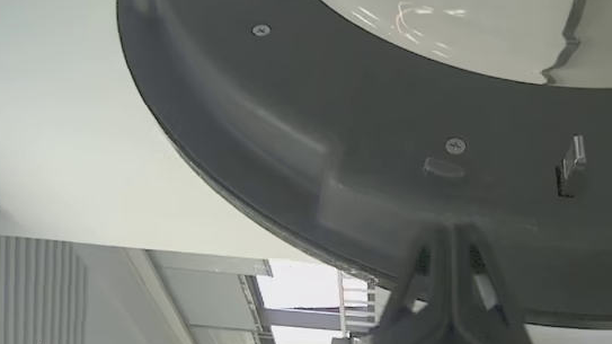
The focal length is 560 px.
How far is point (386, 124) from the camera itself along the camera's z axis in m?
0.12

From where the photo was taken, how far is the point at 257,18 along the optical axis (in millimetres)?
140

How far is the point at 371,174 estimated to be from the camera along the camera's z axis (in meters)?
0.12

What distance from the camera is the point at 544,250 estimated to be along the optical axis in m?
0.11

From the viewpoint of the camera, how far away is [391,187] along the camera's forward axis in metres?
0.12

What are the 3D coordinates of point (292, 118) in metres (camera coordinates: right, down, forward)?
(-0.003, -0.011, 0.124)

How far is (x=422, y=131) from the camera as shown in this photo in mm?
121

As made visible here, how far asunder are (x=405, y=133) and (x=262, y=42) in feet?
0.14

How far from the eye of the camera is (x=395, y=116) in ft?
0.40

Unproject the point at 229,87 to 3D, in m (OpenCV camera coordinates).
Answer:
(-0.017, -0.019, 0.131)

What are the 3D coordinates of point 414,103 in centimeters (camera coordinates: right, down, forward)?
(2.4, -1.6, 12.5)

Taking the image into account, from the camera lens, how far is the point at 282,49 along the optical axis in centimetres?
13.4

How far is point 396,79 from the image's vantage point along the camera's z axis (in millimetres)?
130
